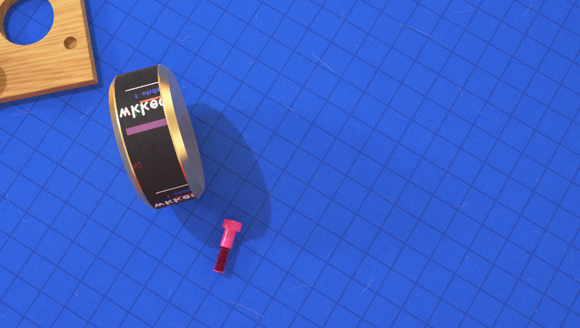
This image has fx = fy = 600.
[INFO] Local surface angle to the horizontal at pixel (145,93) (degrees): 23
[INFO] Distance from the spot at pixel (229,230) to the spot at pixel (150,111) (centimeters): 10
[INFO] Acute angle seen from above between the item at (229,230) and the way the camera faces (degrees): 15
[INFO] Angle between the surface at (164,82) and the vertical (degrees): 35
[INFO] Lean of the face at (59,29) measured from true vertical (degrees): 90
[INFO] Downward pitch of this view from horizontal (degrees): 82
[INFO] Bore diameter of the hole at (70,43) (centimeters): 1
